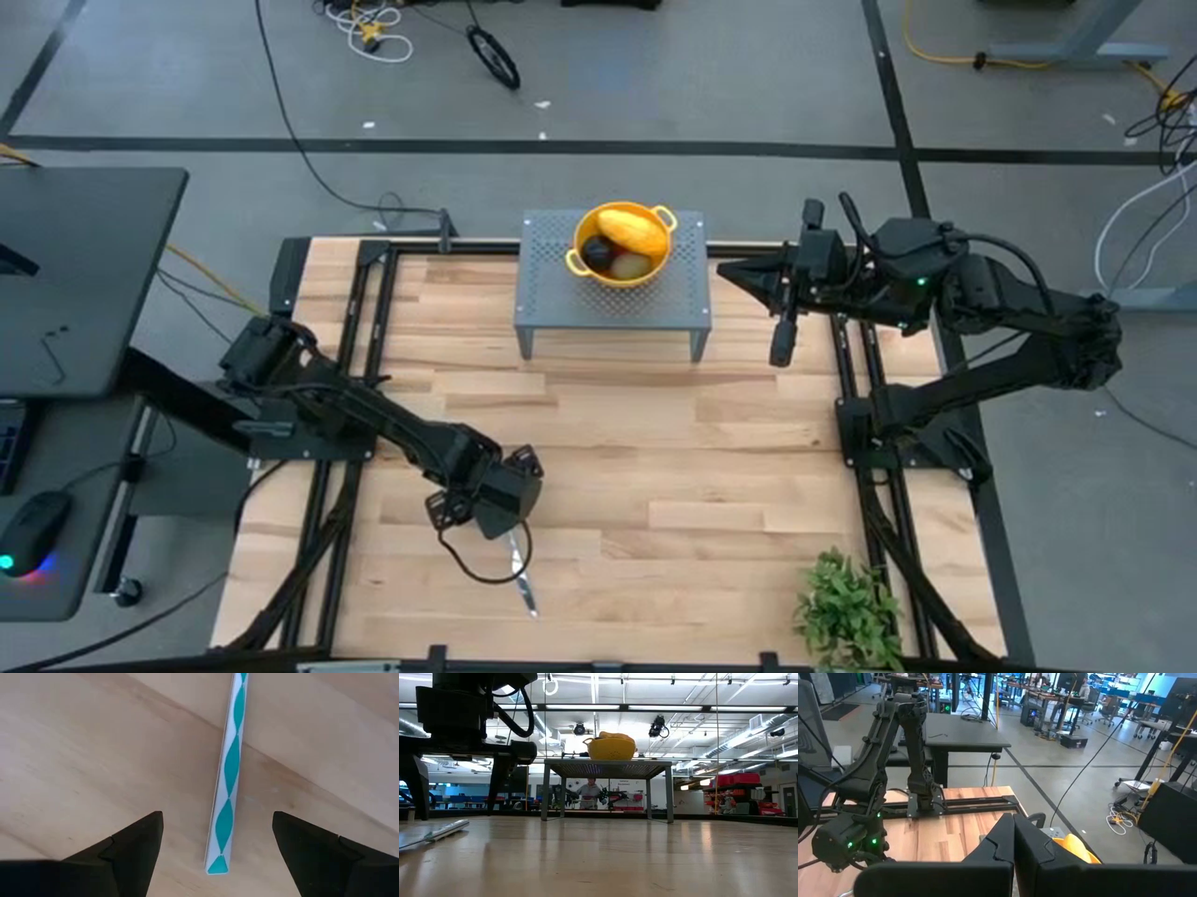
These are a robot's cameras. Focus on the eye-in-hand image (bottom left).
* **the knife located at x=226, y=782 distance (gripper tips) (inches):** 1
